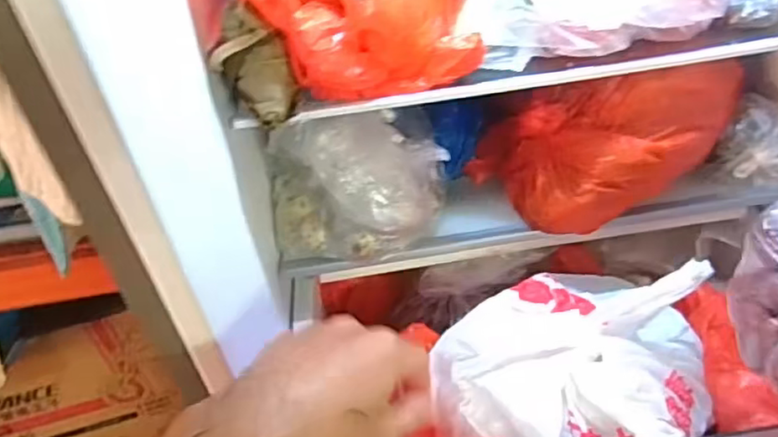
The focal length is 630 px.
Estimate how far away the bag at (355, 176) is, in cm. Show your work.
Opposite edges: (270, 185), (444, 185)
Real size ≈ 14.1 cm
Size in the image = 444 − 270 = 174 px
Depth = focal length × real size ÷ size in the image = 630 × 14.1 ÷ 174 = 51.1 cm
